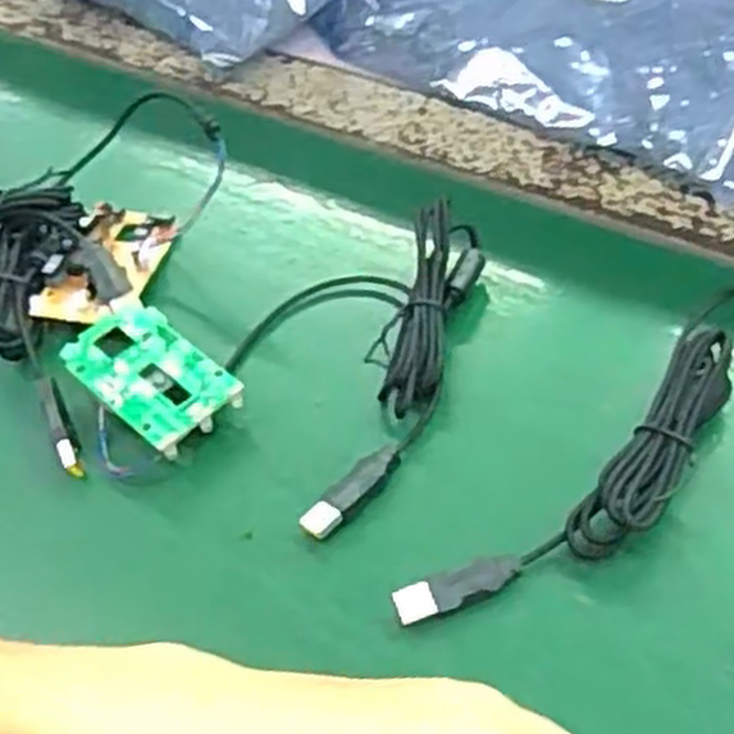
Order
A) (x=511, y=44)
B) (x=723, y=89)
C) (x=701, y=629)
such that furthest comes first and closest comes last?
(x=511, y=44) > (x=723, y=89) > (x=701, y=629)

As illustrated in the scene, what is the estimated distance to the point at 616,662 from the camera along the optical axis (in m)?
0.346

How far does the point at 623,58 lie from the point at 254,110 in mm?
209

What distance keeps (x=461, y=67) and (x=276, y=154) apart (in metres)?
0.116

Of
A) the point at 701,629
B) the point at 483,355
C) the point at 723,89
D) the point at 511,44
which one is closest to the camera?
the point at 701,629

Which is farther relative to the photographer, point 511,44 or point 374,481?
point 511,44

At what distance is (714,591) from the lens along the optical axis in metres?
0.354

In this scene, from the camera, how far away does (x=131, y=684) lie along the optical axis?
282mm

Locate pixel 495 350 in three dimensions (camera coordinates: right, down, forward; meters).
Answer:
(0.058, -0.007, 0.446)

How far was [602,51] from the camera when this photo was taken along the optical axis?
1.747 feet

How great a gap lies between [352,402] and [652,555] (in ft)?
0.468

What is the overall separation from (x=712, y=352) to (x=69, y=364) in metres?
0.273

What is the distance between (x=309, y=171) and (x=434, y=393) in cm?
18.2

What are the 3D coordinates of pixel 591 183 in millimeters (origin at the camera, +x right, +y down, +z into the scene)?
(113, -92, 500)

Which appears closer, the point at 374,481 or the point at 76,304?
the point at 374,481

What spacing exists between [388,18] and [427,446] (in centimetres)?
31.3

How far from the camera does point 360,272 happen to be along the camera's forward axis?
19.12 inches

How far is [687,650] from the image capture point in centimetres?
34.3

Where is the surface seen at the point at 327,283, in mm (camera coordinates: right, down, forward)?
(-18, -39, 483)

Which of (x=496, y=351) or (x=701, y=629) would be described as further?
(x=496, y=351)

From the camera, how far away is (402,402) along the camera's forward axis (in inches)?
16.50

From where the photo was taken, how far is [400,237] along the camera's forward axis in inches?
19.53

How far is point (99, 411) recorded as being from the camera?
43.8 cm
